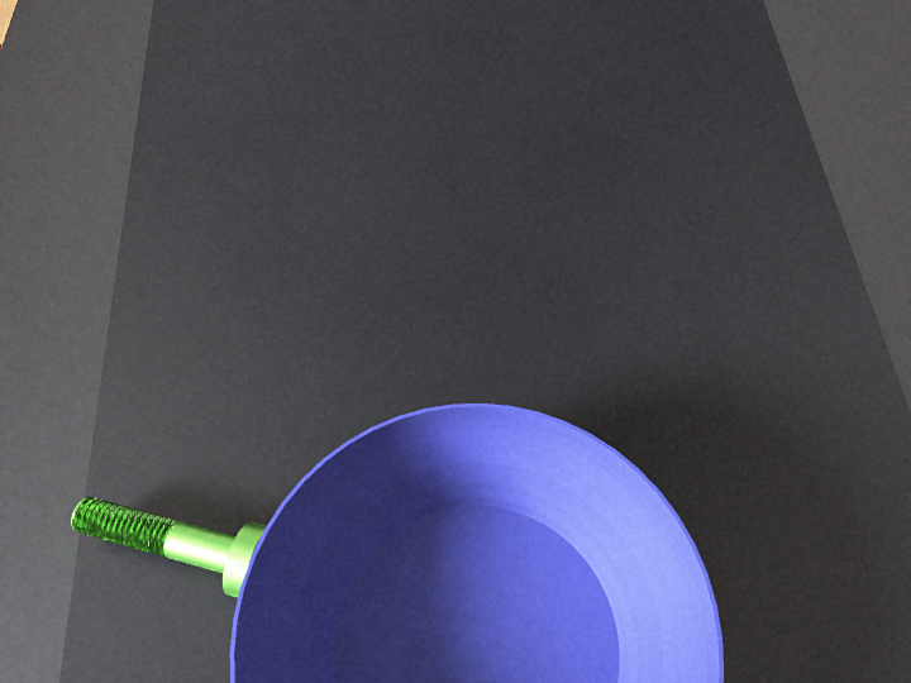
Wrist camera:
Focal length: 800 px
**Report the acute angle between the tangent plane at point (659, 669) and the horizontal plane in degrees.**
57

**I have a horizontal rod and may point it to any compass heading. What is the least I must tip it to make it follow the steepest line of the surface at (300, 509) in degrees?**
71

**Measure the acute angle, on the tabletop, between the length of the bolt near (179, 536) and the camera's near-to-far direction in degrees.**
71

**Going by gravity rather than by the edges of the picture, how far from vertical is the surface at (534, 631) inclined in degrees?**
90

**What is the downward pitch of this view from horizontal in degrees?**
63

